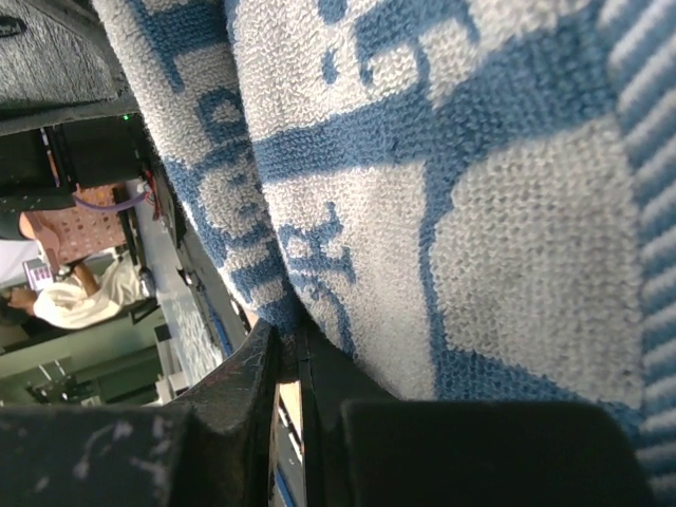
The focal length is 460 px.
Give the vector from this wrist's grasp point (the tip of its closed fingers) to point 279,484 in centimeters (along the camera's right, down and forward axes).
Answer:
(-2.2, 12.2, 13.2)

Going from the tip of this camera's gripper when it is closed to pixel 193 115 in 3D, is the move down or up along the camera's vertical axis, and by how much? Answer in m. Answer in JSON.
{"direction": "up", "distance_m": 0.056}

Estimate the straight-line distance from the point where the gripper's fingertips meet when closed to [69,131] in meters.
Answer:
0.299

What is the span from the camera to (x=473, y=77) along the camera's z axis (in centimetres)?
6.2

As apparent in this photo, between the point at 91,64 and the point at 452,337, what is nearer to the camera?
the point at 452,337

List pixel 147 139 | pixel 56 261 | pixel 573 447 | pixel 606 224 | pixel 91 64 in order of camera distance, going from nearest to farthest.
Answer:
1. pixel 573 447
2. pixel 606 224
3. pixel 91 64
4. pixel 147 139
5. pixel 56 261

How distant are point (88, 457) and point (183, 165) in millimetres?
95

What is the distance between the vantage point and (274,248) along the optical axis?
125 millimetres

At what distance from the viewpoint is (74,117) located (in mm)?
120

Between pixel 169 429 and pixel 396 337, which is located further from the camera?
pixel 396 337

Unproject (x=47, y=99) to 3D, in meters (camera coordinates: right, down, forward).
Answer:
(-0.077, -0.041, 0.115)

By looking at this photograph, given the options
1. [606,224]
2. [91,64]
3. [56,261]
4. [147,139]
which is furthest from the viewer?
[56,261]

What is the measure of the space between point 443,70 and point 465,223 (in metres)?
0.023

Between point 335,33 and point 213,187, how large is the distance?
2.21 inches

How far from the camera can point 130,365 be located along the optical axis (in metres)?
4.798

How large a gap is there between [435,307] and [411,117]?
0.110 feet

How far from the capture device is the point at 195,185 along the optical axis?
0.117 metres

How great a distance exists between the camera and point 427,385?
0.303 ft

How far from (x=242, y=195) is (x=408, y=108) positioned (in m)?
0.061

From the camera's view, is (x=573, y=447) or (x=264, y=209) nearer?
(x=573, y=447)

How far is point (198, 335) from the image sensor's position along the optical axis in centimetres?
44.2

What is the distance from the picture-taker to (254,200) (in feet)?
0.397

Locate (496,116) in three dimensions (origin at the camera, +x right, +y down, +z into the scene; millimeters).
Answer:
(21, -18, 62)

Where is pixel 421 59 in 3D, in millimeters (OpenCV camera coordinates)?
(12, -28, 66)

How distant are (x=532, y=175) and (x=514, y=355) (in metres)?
0.030

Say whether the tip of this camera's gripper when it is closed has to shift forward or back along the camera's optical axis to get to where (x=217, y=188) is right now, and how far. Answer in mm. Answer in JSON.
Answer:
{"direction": "back", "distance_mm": 30}

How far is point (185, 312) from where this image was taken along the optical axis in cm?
49.3
